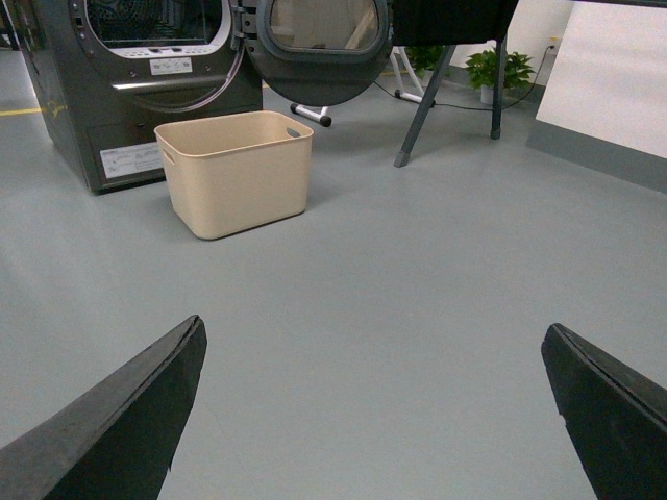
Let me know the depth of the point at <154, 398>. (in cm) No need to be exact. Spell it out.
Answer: Eight centimetres.
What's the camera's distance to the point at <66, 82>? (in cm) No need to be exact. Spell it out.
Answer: One hundred five centimetres.
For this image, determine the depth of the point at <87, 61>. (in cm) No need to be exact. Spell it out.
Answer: One hundred six centimetres.
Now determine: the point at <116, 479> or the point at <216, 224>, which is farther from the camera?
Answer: The point at <216, 224>.
